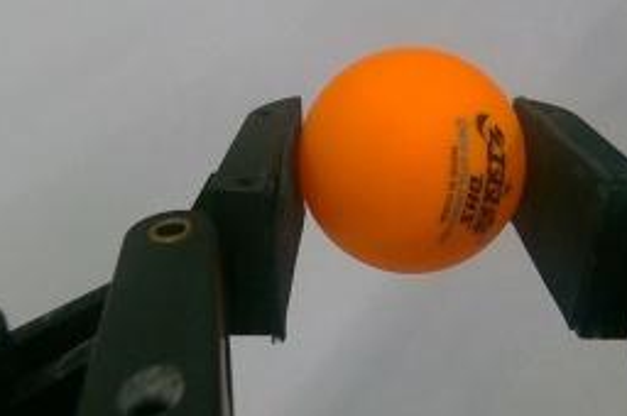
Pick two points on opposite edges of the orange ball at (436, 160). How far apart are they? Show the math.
Real size ≈ 3.8 cm
Edges: (300, 160), (525, 160)
Size in the image = 525 − 300 = 225 px
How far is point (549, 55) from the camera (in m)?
0.317
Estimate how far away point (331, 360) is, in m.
0.215
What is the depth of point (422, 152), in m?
0.081
